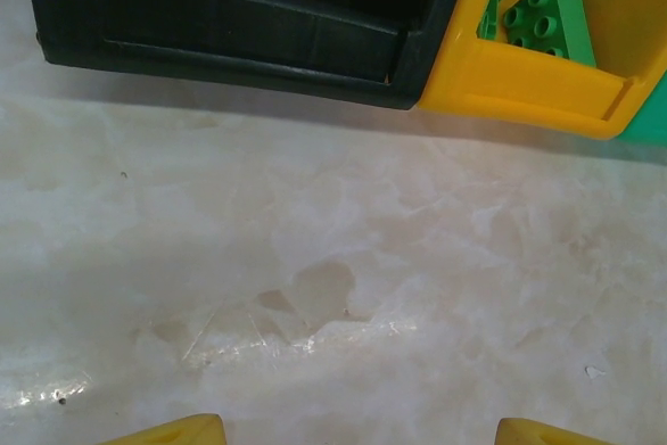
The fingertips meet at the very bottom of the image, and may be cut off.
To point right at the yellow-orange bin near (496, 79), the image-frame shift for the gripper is up.
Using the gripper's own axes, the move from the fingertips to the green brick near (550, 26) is 9.0 cm to the right, 8.6 cm up and 17.2 cm forward.
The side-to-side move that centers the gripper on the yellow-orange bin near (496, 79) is 5.4 cm to the right.
